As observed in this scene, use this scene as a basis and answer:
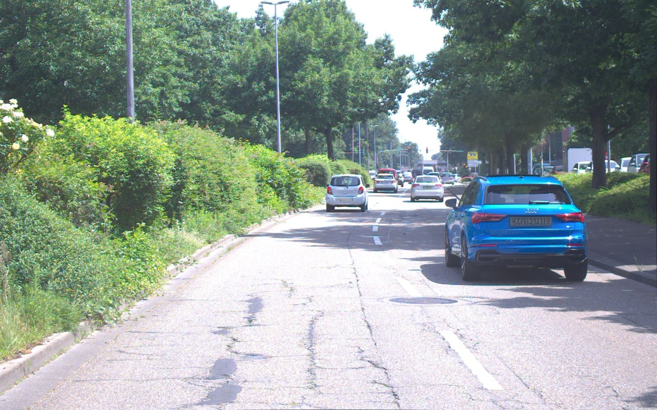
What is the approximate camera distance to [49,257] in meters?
11.2

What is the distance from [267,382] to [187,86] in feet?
204

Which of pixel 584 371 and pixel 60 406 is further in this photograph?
pixel 584 371

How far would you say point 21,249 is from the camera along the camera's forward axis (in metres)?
11.1

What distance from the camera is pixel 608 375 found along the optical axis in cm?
900

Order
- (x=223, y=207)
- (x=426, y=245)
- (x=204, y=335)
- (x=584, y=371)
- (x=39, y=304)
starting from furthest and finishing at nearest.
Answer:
(x=223, y=207) → (x=426, y=245) → (x=204, y=335) → (x=39, y=304) → (x=584, y=371)

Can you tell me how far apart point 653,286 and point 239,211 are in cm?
1409

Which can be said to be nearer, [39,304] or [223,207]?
[39,304]

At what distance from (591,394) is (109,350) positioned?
4195 millimetres

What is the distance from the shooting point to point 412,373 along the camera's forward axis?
919 centimetres

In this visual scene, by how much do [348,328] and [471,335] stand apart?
123cm

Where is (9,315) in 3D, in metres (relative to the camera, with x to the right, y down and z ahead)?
(-2.53, 0.91, 9.39)

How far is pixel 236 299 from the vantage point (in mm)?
14467

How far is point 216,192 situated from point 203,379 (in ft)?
64.9

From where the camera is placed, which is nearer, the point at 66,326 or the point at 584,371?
the point at 584,371

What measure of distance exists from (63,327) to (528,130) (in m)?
50.8

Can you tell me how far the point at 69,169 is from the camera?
1588 cm

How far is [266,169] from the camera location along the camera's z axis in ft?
123

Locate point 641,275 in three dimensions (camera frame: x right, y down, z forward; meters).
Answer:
(4.81, 1.13, 17.91)

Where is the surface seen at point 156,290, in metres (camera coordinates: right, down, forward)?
(-2.17, 1.14, 14.94)

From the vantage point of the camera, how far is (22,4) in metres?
58.2

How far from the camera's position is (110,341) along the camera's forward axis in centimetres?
1061

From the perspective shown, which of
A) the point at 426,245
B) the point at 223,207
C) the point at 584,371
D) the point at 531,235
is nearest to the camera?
the point at 584,371
